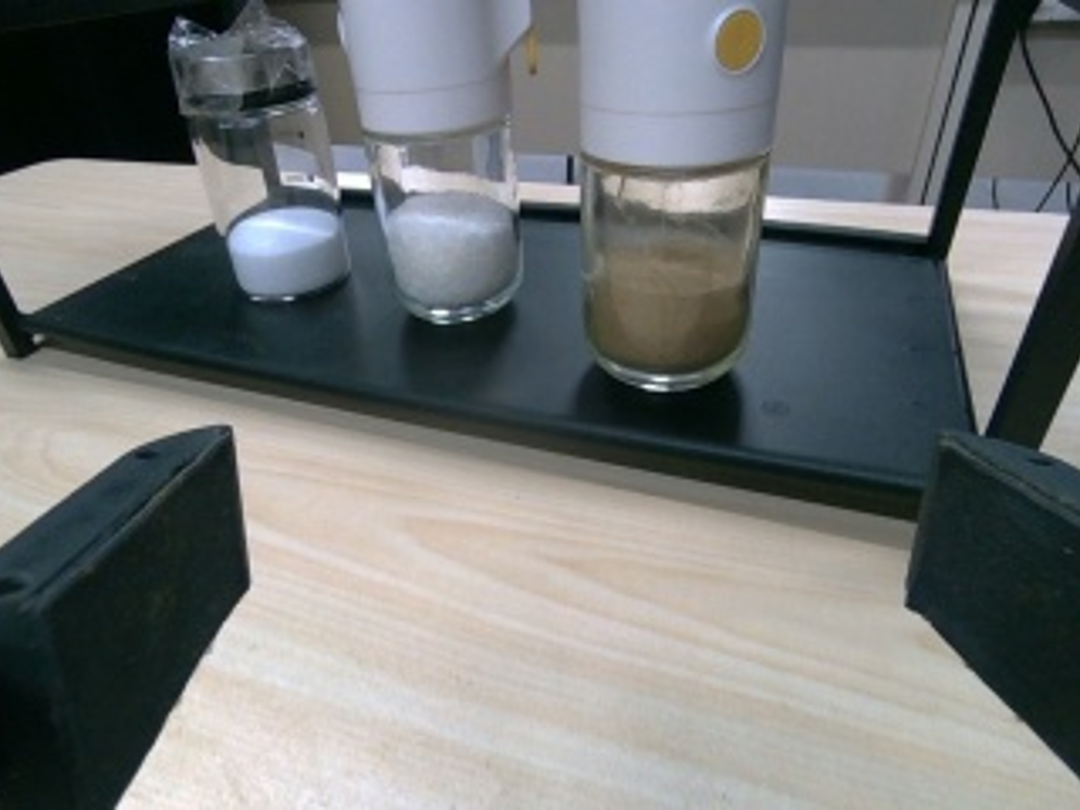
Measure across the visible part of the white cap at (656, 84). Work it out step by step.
Physical span ≈ 5.5 cm
Edge pixels: (582, 84), (777, 84)
Span in pixels = 777 - 582 = 195 px
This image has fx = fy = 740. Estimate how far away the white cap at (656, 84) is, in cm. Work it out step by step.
Distance = focal length * physical span / span in pixels = 740 * 5.5 / 195 = 20.9 cm
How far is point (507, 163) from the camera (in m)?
0.29
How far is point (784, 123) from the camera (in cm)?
148.9
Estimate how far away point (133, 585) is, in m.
0.07
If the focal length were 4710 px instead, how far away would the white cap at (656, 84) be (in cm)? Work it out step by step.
Distance = focal length * physical span / span in pixels = 4710 * 5.5 / 195 = 132.8 cm
